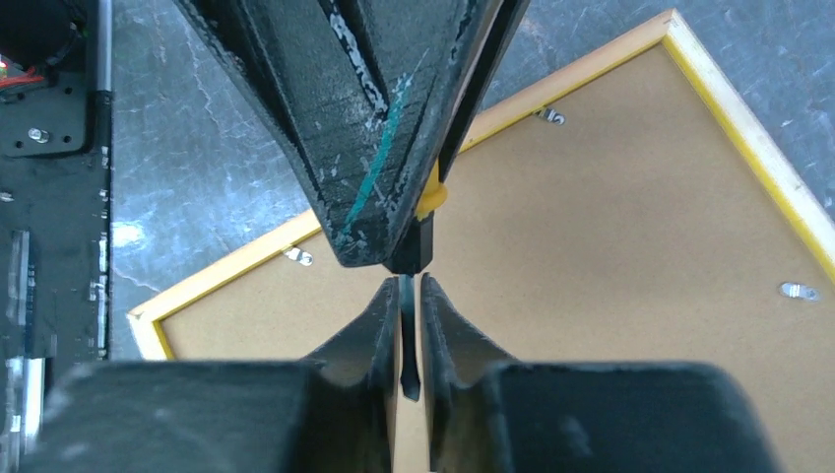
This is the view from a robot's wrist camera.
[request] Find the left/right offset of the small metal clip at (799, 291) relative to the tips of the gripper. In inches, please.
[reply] right by 9.8 in
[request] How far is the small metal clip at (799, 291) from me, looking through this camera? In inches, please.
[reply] 10.7 in
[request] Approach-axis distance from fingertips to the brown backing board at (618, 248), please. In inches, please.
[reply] 3.6 in
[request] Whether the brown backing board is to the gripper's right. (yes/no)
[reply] yes
